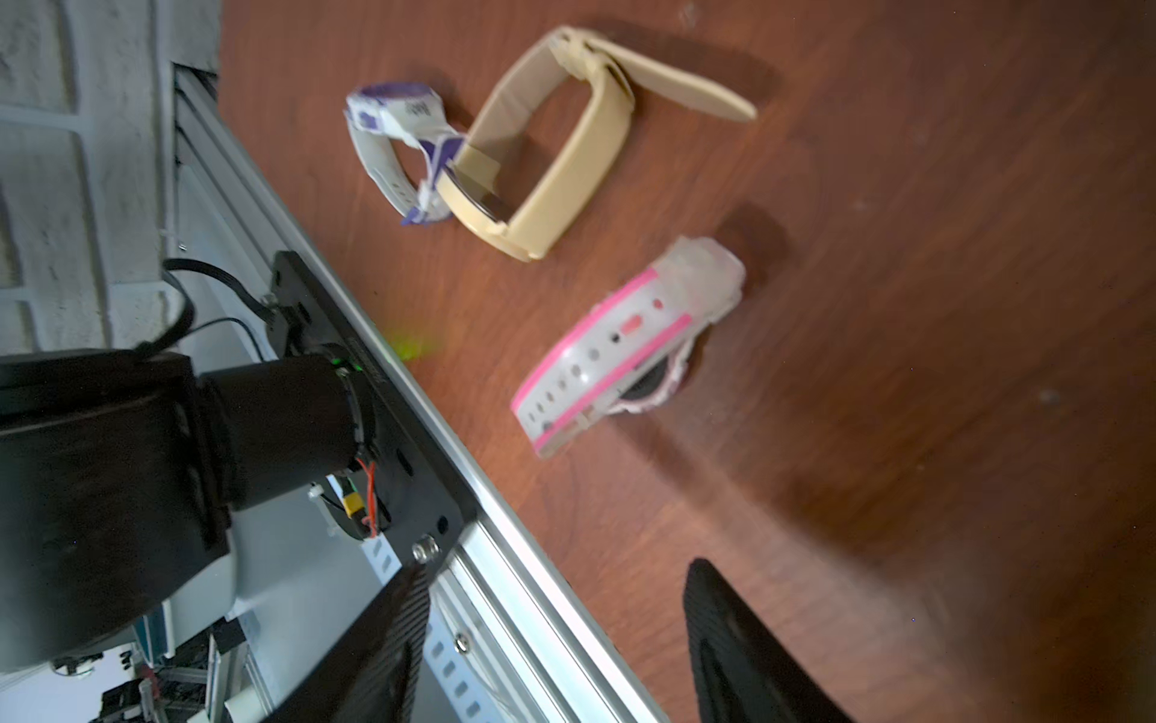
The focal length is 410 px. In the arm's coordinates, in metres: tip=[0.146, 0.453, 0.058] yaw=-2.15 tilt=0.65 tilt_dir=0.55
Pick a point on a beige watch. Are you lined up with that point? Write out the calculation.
Beige watch: at (524, 229)
Spot straight below the gripper: (640, 499)
Offset right in the image ≈ -0.033 m
Offset up in the image ≈ 0.079 m
Image right, in the arm's axes = (cos(yaw), sin(yaw)) = (cos(-2.15), sin(-2.15)) = (-0.547, -0.837)
Image up, in the arm's axes = (-sin(yaw), cos(yaw)) = (0.837, -0.547)
Move = offset right * image right + offset up * image up = -0.033 * (-0.547, -0.837) + 0.079 * (0.837, -0.547) = (0.084, -0.016) m
Target = tip + move = (0.146, 0.453) + (0.084, -0.016) = (0.230, 0.437) m
Length of the move = sqrt(0.084^2 + (-0.016)^2) = 0.086 m
Lined up (within 0.02 m)? 0.086 >= 0.02, so no
